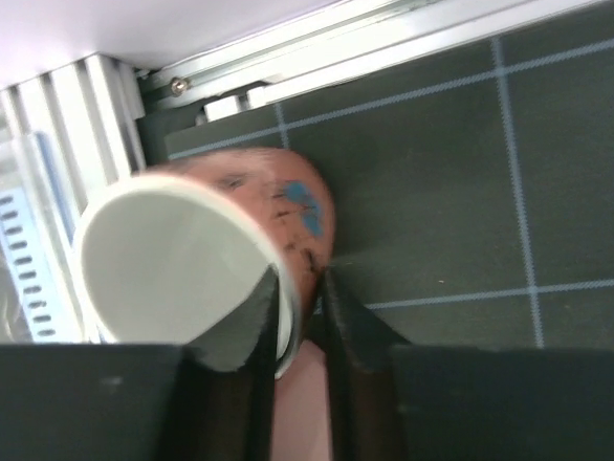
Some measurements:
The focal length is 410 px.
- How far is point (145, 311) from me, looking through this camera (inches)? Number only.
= 6.5
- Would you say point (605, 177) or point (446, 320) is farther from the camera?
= point (446, 320)
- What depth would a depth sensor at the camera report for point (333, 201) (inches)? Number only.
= 8.6
